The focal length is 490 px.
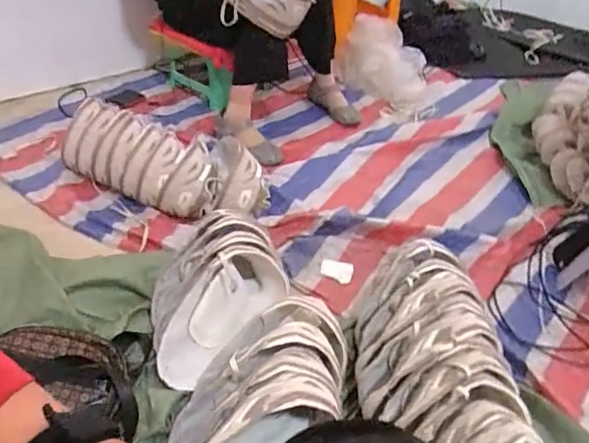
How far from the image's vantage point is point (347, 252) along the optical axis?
3.553 feet

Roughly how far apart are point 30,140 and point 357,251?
976mm

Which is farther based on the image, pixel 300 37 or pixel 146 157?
pixel 300 37

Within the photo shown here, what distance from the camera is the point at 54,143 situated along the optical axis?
1.343 metres

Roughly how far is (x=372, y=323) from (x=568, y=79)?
1.015m

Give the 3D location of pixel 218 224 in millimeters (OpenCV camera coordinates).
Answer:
(-139, 5, 890)

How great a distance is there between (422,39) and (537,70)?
51.7 cm

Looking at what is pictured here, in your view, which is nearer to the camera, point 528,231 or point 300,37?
point 528,231

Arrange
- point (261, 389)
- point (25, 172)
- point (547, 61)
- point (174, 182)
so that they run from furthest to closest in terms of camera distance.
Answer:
point (547, 61) > point (25, 172) > point (174, 182) > point (261, 389)

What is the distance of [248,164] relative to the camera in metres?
1.074

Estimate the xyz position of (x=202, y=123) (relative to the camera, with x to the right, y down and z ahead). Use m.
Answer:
(-0.264, -0.281, 1.394)

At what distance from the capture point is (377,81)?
1.752m

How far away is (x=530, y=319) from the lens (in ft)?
3.258

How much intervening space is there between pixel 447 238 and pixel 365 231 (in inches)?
7.12

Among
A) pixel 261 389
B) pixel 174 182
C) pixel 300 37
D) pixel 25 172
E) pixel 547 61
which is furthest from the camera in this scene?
pixel 547 61

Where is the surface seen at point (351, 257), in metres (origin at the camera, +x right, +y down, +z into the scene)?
(0.126, 0.079, 1.079)

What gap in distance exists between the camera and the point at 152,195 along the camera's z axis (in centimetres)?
113.3

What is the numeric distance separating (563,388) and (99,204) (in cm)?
103.9

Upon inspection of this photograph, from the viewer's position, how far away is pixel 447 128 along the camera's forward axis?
59.54 inches

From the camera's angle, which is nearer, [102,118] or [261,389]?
[261,389]

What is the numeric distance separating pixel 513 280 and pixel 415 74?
35.24 inches

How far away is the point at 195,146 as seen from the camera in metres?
1.130

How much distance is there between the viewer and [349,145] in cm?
138.8
